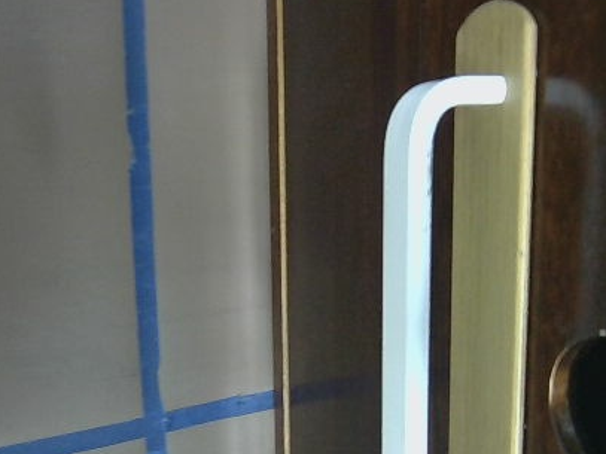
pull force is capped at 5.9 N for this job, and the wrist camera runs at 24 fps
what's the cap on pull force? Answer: 5.9 N
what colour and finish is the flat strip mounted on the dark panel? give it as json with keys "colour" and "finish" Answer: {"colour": "gold", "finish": "brushed metal"}
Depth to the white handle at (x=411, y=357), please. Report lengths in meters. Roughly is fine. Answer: 0.19 metres
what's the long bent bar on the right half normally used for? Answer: pulling something open or shut
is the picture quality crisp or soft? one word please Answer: soft
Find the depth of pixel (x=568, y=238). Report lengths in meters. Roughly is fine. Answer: 0.18 metres
